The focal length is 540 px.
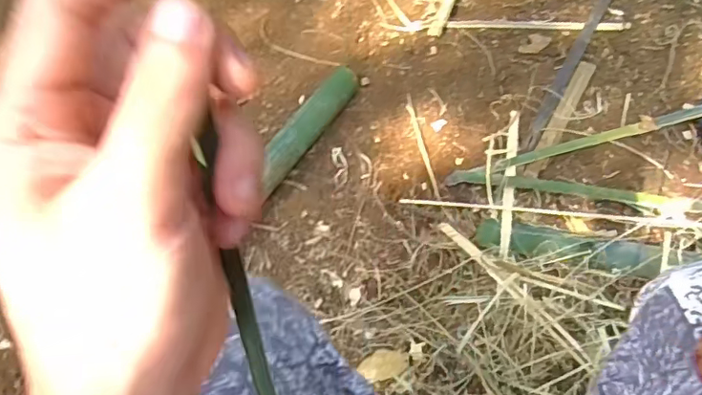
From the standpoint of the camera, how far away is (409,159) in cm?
93.0

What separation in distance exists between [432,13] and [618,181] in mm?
485

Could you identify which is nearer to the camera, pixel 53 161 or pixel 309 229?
pixel 53 161

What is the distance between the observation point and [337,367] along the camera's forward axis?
1.257 ft

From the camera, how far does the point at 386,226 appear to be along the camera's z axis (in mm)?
869

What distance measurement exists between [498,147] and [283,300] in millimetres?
630

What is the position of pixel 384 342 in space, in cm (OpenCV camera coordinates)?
(5.0, 21.0, 77.9)

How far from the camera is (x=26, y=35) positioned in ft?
0.505

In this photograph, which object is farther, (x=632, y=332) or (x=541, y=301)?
(x=541, y=301)

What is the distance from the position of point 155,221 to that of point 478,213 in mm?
757

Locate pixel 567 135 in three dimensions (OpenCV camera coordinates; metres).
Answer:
(0.372, -0.107, 0.887)

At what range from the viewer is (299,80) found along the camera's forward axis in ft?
3.463

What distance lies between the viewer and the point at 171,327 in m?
0.151

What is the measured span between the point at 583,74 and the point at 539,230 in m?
0.311

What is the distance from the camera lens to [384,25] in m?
1.076

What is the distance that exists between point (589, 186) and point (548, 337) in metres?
0.261

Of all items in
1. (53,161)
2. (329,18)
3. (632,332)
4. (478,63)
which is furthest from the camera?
(329,18)

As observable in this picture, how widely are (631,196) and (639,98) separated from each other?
0.215 metres

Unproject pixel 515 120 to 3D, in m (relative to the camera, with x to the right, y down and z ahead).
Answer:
(0.289, -0.134, 0.917)

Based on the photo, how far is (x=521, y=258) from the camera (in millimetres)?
770

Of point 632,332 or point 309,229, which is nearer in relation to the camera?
point 632,332

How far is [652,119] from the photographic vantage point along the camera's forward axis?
2.892 ft

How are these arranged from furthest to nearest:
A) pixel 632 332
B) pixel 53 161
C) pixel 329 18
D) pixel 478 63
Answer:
pixel 329 18, pixel 478 63, pixel 632 332, pixel 53 161
